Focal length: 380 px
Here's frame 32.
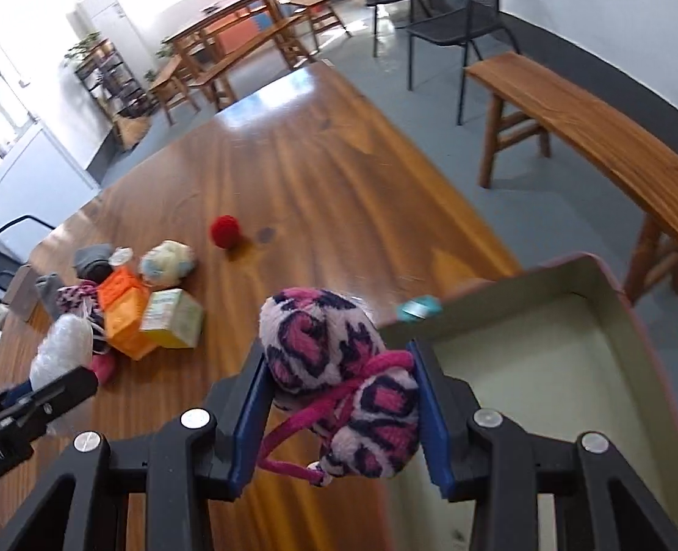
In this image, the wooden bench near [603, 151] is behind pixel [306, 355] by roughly 23.3 inches.
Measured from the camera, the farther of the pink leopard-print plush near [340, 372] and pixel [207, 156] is pixel [207, 156].
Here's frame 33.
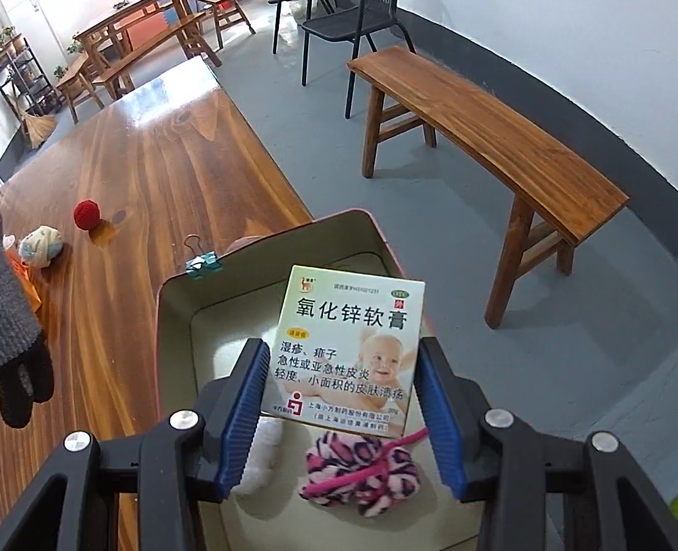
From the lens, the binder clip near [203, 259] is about 10.7 inches away.
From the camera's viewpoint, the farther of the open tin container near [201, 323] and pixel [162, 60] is pixel [162, 60].
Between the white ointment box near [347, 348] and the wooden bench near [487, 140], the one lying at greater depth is the wooden bench.
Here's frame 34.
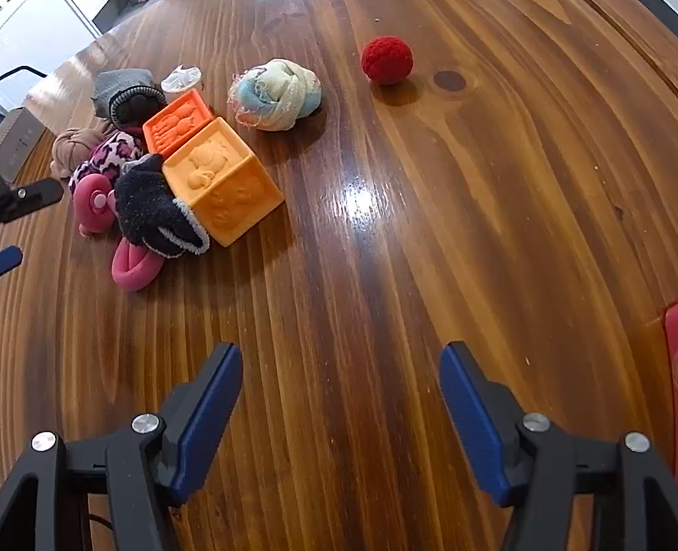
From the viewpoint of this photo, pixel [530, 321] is 7.4 inches away.
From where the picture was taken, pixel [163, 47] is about 15.9 inches away.
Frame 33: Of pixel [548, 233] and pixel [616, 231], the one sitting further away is pixel [616, 231].
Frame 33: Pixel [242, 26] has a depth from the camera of 115.8 inches.
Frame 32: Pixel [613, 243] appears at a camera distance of 40.4 inches.
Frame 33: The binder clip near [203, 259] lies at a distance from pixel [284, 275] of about 2.8 inches.
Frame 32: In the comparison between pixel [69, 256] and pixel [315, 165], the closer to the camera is pixel [315, 165].
